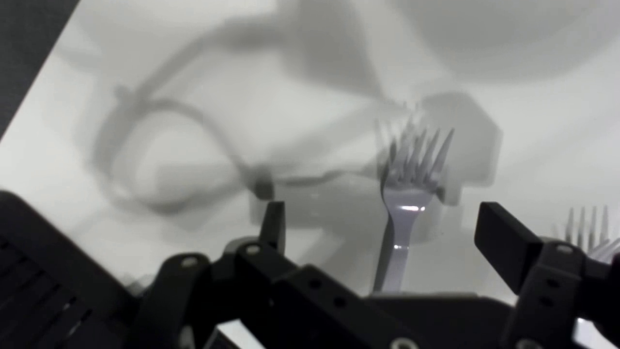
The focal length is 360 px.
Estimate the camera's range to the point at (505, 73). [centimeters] 16.2 centimeters
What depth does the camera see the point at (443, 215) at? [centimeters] 19.0 centimeters
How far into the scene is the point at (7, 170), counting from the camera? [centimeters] 18.4 centimeters
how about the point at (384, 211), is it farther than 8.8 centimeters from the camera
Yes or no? yes
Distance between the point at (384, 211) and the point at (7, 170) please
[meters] 0.197 meters
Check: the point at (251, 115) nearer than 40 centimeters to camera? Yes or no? yes
